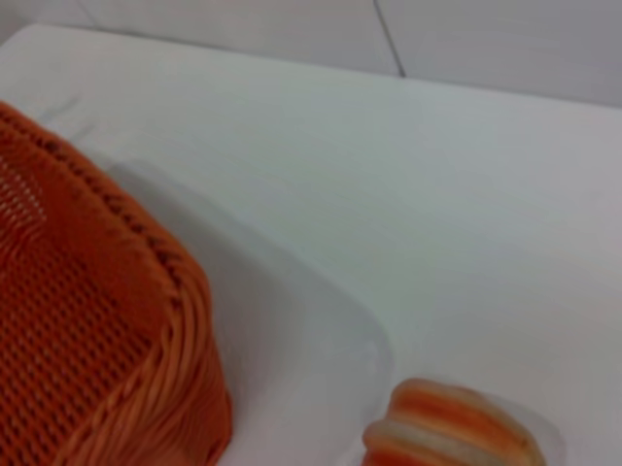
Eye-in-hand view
how far away is the point at (489, 237) from the point at (63, 323)
Answer in cm. Return JSON.
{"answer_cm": 23.5}
Depth to the point at (66, 105), please. Answer in cm. Return JSON.
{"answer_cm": 52.9}
How far off is the point at (63, 323) from whoever took this picture? Answer in cm. Return JSON.
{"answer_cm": 33.3}
The point at (469, 316) and the point at (193, 264): which is further from the camera? Return JSON.
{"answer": "point at (469, 316)"}
Give me the range from the camera to the point at (181, 289). Answer in cm. Return JSON.
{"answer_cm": 19.1}
How far is the point at (4, 154) from where the picture was taken? Answer in cm. Return JSON.
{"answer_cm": 36.5}
